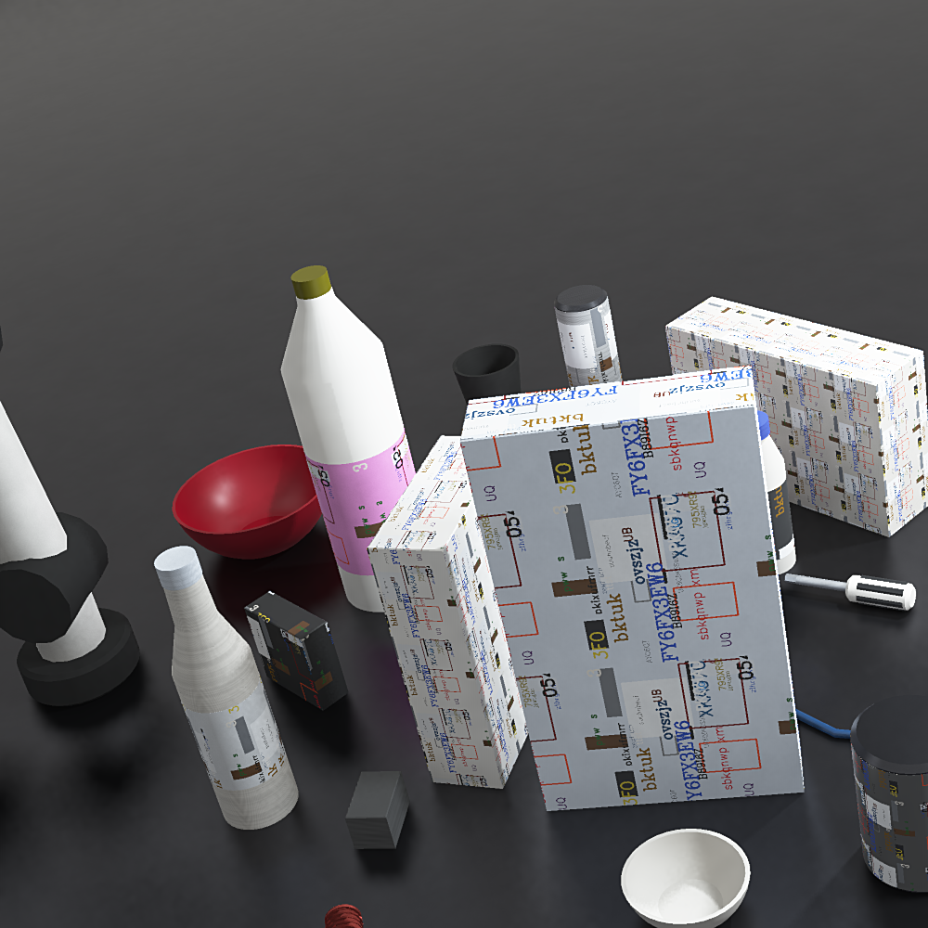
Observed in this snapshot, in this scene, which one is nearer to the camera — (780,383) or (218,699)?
(218,699)

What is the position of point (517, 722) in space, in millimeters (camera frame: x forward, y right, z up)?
(1260, 41, -197)

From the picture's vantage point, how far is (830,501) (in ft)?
4.724

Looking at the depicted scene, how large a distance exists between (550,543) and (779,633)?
165 mm

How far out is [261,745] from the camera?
122.3cm

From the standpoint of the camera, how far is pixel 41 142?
2906 millimetres

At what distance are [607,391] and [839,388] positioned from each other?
37.2cm

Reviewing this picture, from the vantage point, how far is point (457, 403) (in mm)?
1769

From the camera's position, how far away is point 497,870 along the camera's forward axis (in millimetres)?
1164

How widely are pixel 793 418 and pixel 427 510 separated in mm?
405

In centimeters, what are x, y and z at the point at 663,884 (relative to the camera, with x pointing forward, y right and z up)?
(111.3, 13.5, -28.3)

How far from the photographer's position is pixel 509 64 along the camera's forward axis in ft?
9.002

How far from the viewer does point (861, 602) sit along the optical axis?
1331 millimetres

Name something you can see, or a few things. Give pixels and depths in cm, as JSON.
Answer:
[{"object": "bottle", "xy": [225, 701], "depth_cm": 119.2}, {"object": "bowl", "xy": [686, 879], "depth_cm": 111.5}]

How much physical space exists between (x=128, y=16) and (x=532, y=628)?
280.0 centimetres

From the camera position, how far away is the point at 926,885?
106.1 cm

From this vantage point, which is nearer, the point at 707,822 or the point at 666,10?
the point at 707,822

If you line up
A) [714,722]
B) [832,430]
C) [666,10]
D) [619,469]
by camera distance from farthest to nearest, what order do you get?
[666,10], [832,430], [714,722], [619,469]
